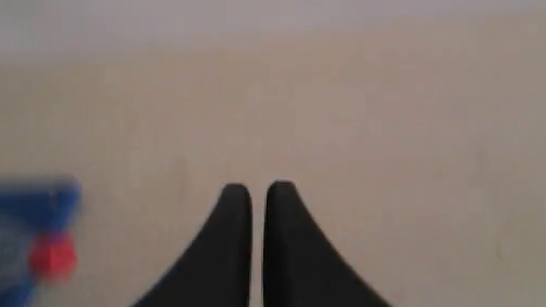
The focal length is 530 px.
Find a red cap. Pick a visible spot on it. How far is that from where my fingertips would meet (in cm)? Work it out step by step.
Where the fingertips would meet: at (257, 220), depth ≈ 12.0 cm
Red cap: at (53, 255), depth ≈ 44.4 cm
Forward = object depth − fingertip depth = 44.4 − 12.0 = 32.4 cm
Right of the fingertips ≈ -17.0 cm
Down from the fingertips ≈ 11.4 cm
Distance = √(forward² + right² + down²) = √(32.4² + (-17.0)² + 11.4²) = 38.3 cm
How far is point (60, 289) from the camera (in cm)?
44.4
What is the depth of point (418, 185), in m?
0.47
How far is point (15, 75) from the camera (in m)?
0.73
